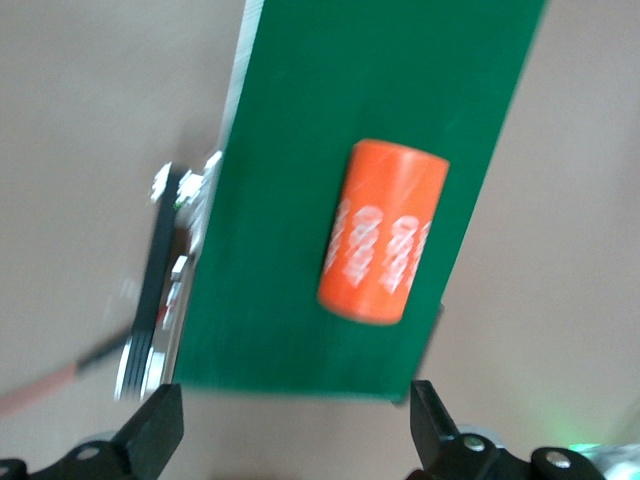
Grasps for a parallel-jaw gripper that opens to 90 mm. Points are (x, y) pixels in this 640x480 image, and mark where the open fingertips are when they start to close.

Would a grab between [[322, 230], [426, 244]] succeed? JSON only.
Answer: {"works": true}

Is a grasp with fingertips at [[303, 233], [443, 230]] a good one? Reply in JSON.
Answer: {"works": true}

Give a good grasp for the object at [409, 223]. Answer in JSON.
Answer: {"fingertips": [[318, 221], [431, 245]]}

